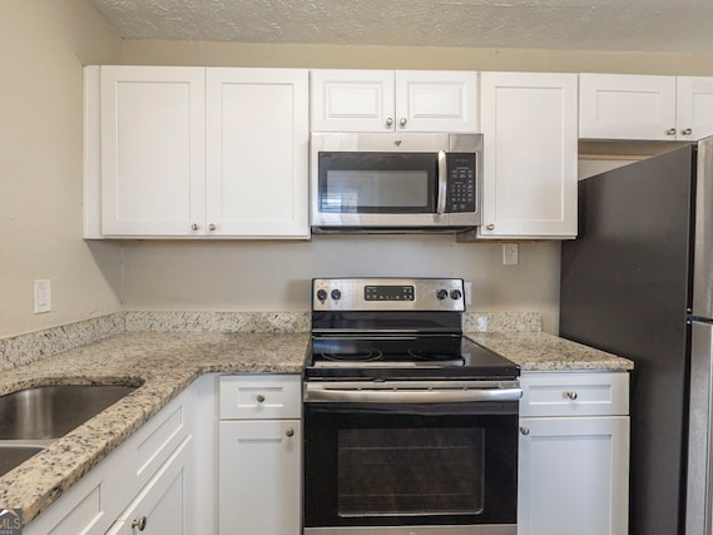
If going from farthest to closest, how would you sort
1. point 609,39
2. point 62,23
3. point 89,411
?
point 609,39, point 62,23, point 89,411

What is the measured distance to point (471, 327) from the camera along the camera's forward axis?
2.16 m

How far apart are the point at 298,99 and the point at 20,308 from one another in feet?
4.33

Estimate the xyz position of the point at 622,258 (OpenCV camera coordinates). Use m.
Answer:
(1.07, -0.04, 1.67)

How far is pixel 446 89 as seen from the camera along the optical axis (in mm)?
1812

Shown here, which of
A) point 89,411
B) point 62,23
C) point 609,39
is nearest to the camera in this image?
point 89,411

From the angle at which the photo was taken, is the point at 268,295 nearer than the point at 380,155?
No

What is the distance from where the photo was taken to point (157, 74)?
1.73 meters

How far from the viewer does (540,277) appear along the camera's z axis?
2.20 metres

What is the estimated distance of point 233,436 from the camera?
1451 mm

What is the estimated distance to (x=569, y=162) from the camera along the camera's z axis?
1857 mm

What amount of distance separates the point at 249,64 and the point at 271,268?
106cm

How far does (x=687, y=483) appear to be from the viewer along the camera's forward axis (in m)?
1.37

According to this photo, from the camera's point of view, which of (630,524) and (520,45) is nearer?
(630,524)

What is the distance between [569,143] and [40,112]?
7.04 ft

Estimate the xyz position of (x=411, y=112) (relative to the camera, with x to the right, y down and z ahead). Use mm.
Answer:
(243, -689, 1806)

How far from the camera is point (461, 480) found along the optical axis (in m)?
1.46

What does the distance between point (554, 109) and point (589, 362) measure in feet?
3.62

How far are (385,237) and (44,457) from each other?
1663 mm

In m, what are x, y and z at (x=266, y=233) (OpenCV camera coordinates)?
(-0.40, -0.15, 1.79)

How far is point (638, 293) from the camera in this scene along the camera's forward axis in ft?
5.17

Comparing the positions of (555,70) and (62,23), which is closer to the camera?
(62,23)

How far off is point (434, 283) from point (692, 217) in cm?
99
